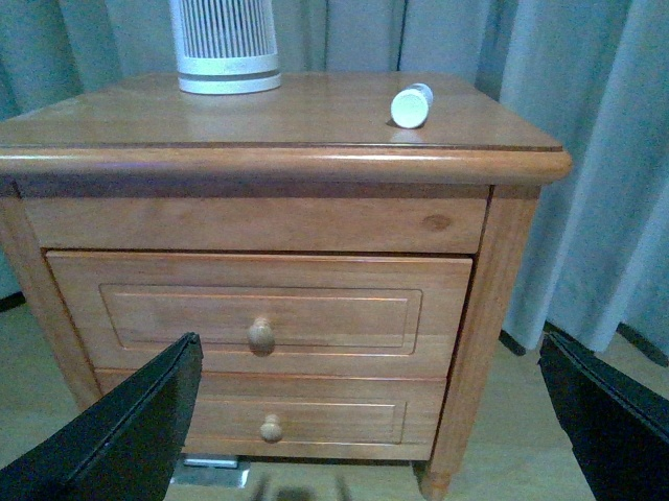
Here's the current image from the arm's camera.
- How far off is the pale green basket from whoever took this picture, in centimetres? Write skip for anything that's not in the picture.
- skip
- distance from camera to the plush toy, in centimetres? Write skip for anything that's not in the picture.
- skip
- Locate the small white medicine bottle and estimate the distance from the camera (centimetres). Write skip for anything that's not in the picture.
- x=410, y=105, 33.3 cm
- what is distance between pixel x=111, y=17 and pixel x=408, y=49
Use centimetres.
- Around 45.7 cm
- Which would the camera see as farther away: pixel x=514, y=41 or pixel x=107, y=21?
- Pixel x=107, y=21
